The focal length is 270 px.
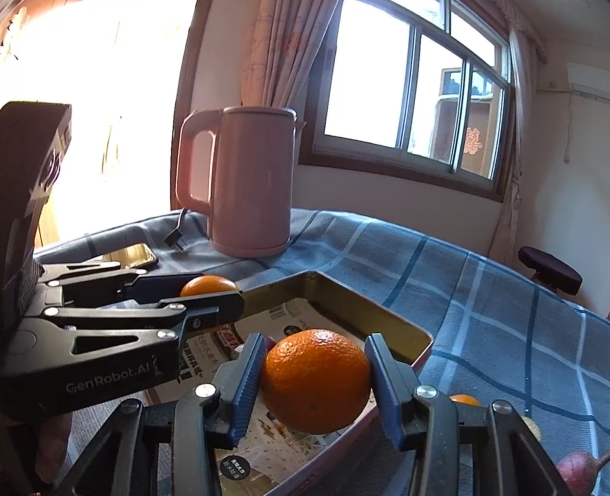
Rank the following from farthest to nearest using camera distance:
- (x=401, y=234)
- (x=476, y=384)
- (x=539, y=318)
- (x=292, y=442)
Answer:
(x=401, y=234)
(x=539, y=318)
(x=476, y=384)
(x=292, y=442)

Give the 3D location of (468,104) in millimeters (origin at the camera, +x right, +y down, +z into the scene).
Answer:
(1095, -1014, 1375)

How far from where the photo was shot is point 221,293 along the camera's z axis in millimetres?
139

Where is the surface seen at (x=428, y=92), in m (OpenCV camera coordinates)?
(0.745, -0.985, 1.312)

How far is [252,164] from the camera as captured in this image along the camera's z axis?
367mm

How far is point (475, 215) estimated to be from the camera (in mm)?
1709

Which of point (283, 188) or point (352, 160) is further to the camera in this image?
point (352, 160)

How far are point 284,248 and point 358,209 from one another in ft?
3.148

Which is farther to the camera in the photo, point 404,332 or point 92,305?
point 404,332

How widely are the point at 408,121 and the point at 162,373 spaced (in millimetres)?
1568

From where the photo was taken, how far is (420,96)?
4.287 ft

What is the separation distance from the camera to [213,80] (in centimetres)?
86.3

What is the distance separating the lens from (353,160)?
1213 mm

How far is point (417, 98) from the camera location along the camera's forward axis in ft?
4.272

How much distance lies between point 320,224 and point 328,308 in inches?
8.94

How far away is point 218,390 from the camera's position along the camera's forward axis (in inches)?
2.80

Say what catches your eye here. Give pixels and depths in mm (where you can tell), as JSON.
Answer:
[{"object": "reddish root vegetable", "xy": [578, 470]}, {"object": "larger orange", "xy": [316, 382], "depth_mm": 85}]

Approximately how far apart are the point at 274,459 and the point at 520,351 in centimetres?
29.9
